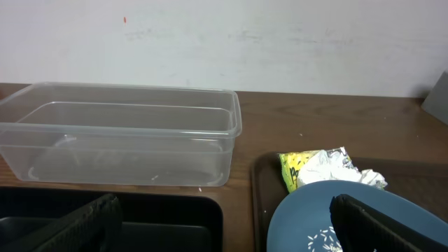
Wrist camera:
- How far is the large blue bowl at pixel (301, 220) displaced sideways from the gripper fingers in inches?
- 3.4 in right
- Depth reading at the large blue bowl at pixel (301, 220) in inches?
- 10.1 in
